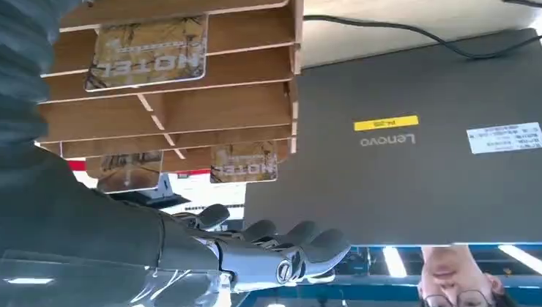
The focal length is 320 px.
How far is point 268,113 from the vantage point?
245mm

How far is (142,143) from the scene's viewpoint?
26.6 centimetres

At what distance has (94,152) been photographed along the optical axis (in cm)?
26.4

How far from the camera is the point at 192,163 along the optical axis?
28.5 cm

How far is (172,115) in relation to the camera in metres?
0.242

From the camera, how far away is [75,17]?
0.148m

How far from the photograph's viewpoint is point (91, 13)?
148mm

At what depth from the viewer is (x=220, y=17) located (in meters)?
0.173
